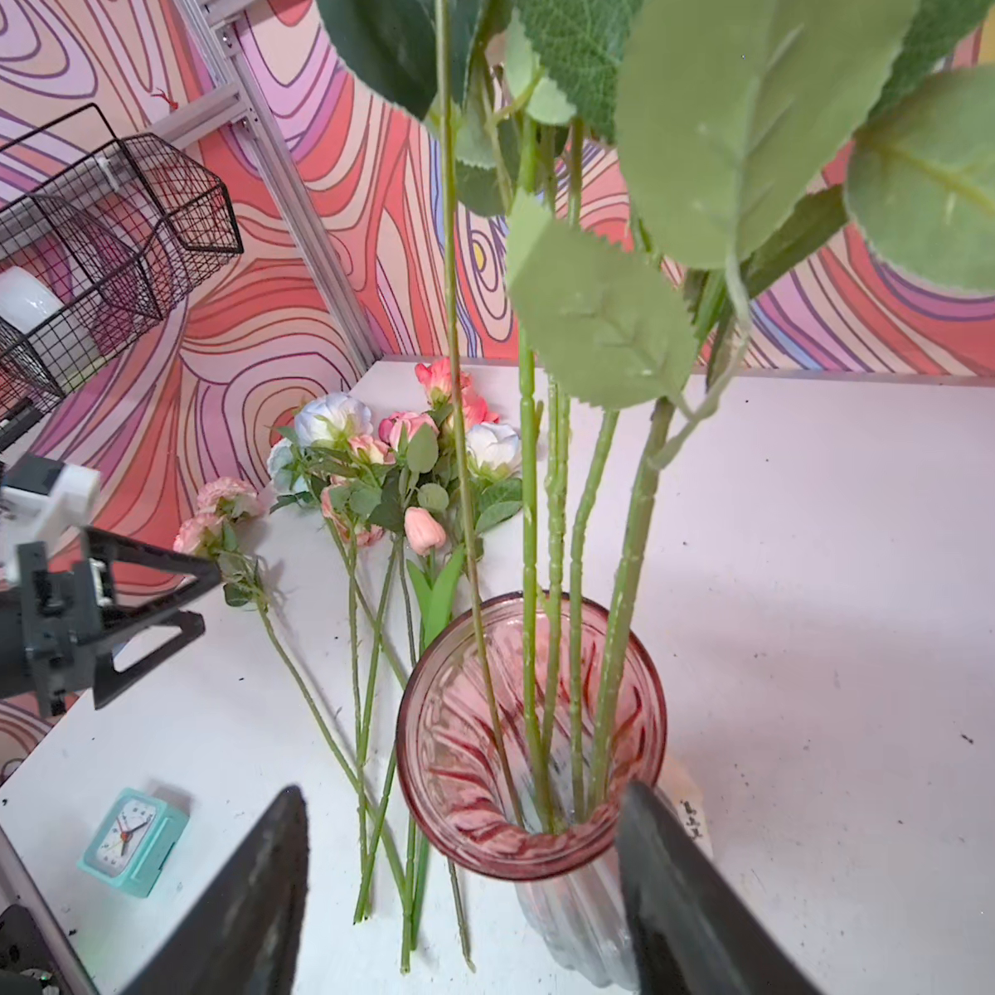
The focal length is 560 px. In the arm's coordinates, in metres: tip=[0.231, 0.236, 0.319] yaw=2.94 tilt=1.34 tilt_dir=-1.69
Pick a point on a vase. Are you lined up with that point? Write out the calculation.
Vase: at (454, 775)
Going straight down, the gripper lands: below the picture
Offset right in the picture ~ -0.040 m
Offset up in the picture ~ 0.059 m
Picture right, in the arm's axes = (cos(yaw), sin(yaw)) = (cos(2.94), sin(2.94)) = (-0.980, 0.200)
Picture up, in the arm's axes = (-sin(yaw), cos(yaw)) = (-0.200, -0.980)
Move = offset right * picture right + offset up * picture up = -0.040 * (-0.980, 0.200) + 0.059 * (-0.200, -0.980) = (0.027, -0.066) m
New position = tip + move = (0.231, 0.236) + (0.027, -0.066) = (0.258, 0.170) m
Length of the move = sqrt(0.027**2 + (-0.066)**2) = 0.071 m
Lined up (within 0.02 m)? 0.071 >= 0.02, so no
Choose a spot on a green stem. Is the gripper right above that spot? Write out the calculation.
Green stem: at (576, 592)
Going straight down, the gripper lands: below the picture
Offset right in the picture ~ 0.024 m
Offset up in the picture ~ 0.097 m
Picture right, in the arm's axes = (cos(yaw), sin(yaw)) = (cos(2.94), sin(2.94)) = (-0.980, 0.200)
Picture up, in the arm's axes = (-sin(yaw), cos(yaw)) = (-0.200, -0.980)
Move = offset right * picture right + offset up * picture up = 0.024 * (-0.980, 0.200) + 0.097 * (-0.200, -0.980) = (-0.043, -0.090) m
New position = tip + move = (0.231, 0.236) + (-0.043, -0.090) = (0.188, 0.146) m
Length of the move = sqrt((-0.043)**2 + (-0.090)**2) = 0.100 m
Lined up (within 0.02 m)? 0.100 >= 0.02, so no
